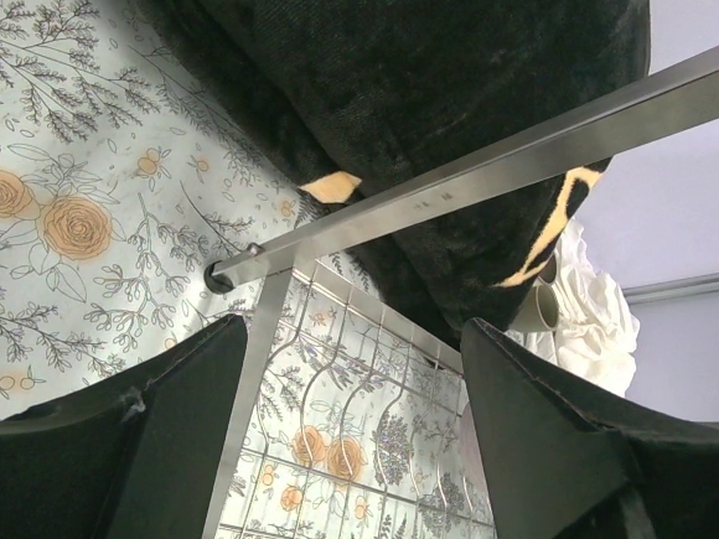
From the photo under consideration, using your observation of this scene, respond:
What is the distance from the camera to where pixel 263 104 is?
1.093 feet

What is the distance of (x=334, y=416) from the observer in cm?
39.4

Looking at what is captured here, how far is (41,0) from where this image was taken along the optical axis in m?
0.298

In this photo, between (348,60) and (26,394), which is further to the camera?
(348,60)

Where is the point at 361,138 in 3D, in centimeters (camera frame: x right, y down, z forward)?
(0.1, -9.0, 33.0)

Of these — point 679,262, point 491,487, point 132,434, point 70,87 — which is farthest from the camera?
point 679,262

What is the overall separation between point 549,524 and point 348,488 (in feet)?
1.110

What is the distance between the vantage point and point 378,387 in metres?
0.437

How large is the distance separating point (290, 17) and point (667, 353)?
942mm

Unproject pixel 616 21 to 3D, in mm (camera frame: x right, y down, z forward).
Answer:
(180, -173, 332)

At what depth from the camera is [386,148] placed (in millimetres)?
331

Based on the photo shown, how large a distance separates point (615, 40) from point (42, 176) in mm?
384

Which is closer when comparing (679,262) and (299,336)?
(299,336)

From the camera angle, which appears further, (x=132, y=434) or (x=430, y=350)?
(x=430, y=350)

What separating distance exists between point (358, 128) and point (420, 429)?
0.294 metres

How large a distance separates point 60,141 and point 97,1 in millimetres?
111

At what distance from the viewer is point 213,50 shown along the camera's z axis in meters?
0.310

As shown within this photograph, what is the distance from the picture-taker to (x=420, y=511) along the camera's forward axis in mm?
442

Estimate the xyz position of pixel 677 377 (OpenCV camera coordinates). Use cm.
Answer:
(58.5, 19.8, 87.6)

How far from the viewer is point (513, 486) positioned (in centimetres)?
9.8

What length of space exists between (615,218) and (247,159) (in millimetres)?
715

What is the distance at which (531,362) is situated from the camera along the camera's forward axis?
0.106 m

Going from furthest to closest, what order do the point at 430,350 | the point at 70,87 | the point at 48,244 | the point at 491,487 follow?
1. the point at 430,350
2. the point at 70,87
3. the point at 48,244
4. the point at 491,487
